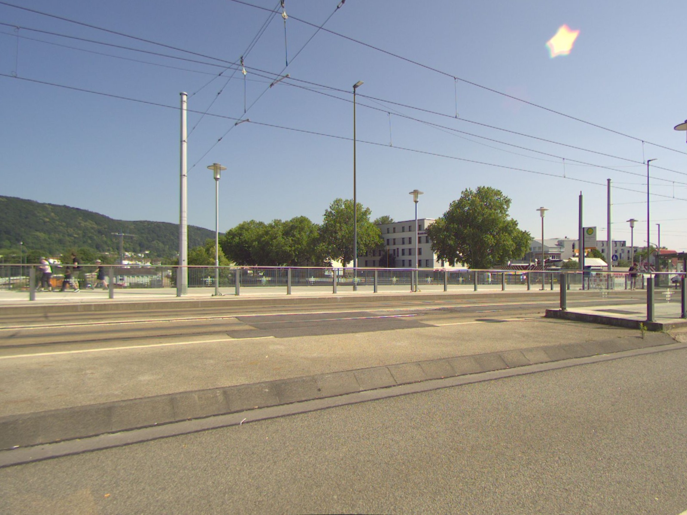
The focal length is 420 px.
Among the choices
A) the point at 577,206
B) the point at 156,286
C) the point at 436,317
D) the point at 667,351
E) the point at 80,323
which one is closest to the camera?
the point at 667,351

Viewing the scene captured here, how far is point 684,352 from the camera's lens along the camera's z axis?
285 inches

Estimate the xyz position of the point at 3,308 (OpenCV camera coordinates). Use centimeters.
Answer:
(-810, 117, 1013)

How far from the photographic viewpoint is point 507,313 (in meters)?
11.0

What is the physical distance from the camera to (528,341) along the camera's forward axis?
7.01m

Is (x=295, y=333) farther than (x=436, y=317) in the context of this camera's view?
No

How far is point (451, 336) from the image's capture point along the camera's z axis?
7350 millimetres

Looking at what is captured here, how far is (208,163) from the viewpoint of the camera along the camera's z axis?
14949 mm

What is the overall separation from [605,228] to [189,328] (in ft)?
137

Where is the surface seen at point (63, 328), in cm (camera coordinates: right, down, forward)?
(-502, 123, 761)

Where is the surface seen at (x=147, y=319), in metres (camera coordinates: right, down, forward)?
(-4.02, 1.22, 8.72)

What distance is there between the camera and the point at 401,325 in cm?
861

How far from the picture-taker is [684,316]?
9.45 m

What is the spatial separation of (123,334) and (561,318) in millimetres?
9375

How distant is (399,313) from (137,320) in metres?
5.87

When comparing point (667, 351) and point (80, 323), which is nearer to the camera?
point (667, 351)

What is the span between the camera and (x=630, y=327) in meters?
8.79

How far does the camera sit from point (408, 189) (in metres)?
19.4

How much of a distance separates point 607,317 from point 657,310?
6.65 ft

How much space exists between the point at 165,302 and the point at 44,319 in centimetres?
352

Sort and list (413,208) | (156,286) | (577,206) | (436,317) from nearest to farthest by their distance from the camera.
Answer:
(436,317) < (413,208) < (156,286) < (577,206)

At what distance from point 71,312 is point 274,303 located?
16.9 ft

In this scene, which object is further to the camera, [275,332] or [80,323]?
[80,323]
